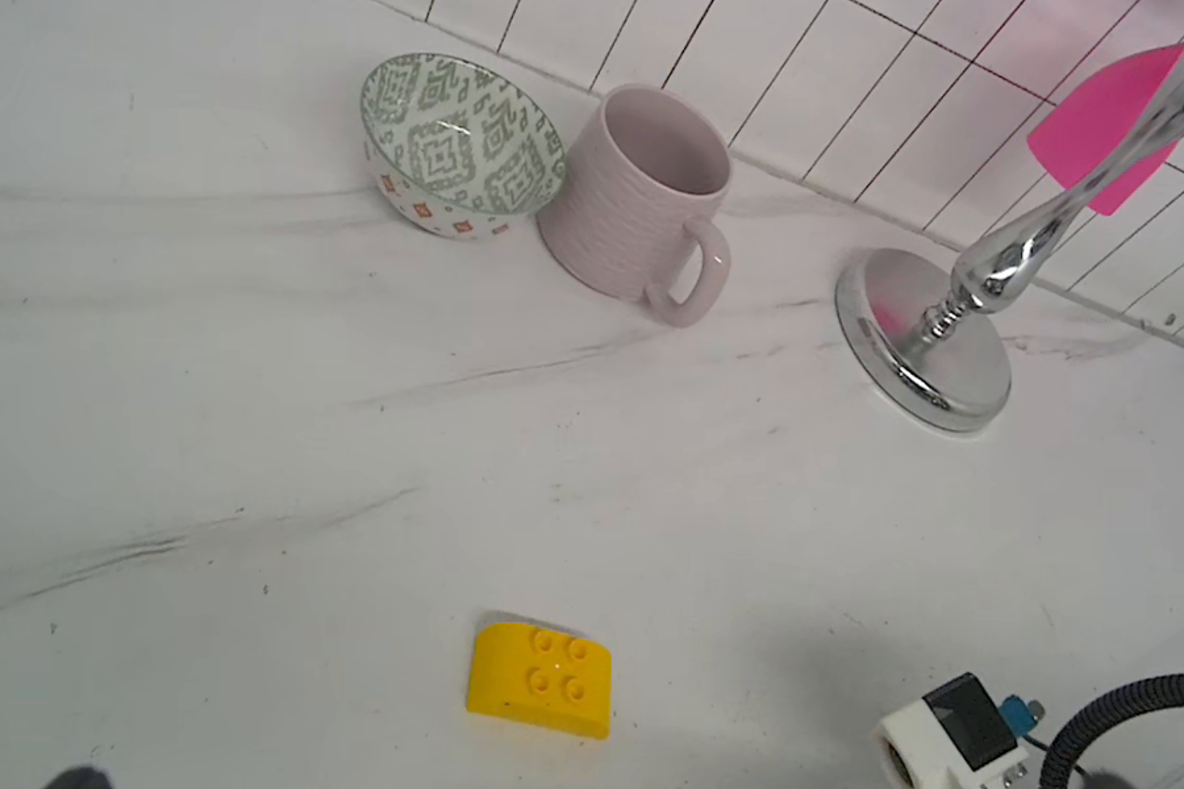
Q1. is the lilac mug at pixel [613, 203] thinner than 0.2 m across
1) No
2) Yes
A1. 2) Yes

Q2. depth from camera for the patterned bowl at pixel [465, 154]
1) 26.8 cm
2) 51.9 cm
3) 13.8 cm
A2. 2) 51.9 cm

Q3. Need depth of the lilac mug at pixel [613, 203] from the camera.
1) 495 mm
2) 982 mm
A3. 1) 495 mm

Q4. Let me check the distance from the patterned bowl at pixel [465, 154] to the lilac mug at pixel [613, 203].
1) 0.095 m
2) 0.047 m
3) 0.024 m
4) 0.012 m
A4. 1) 0.095 m

